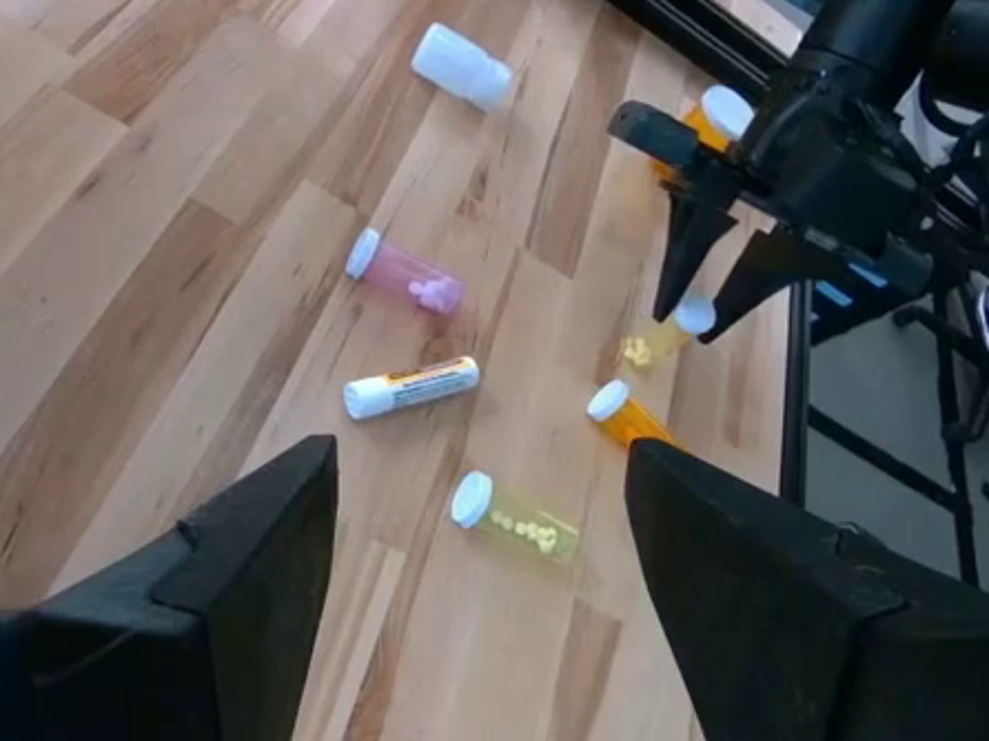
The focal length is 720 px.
Q1. how much left or right till im lined up with the pink bottle located at (384, 265)
Round it. Answer in a sentence.
A1. The sideways correction needed to align the end effector with the pink bottle located at (384, 265) is 4cm left.

Q2. How long is a straight line from the fingertips to the white bottle located at (453, 63)? Round it. Reply in plain English.
A2. Straight-line range from the fingertips to the white bottle located at (453, 63): 41cm.

Q3. Give the depth of the pink bottle located at (384, 265) relative to the camera. Round it. Answer in a sentence.
A3. The z-distance from the camera to the pink bottle located at (384, 265) is 39cm.

